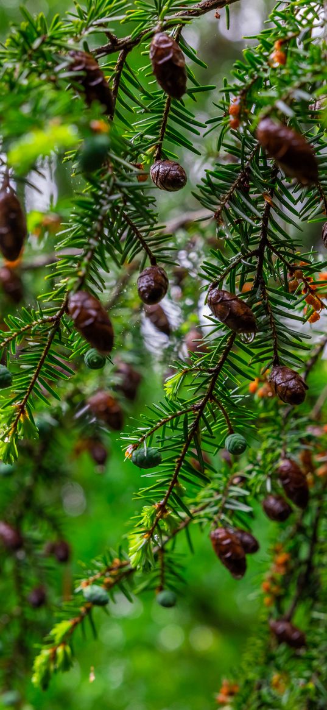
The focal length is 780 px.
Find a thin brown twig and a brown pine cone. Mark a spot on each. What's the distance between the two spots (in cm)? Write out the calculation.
Thin brown twig: pixel (193, 431), depth ≈ 25.3 cm
Brown pine cone: pixel (288, 150), depth ≈ 18.9 cm
Gap across the image ≈ 7.7 cm
Depth gap = 25.3 - 18.9 = 6.4 cm
Straight-line distance = √(gap across the image² + depth gap²) = √(7.7² + 6.4²) = 10.0 cm
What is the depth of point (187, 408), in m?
0.255
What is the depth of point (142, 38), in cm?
23.0
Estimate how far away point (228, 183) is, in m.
0.251
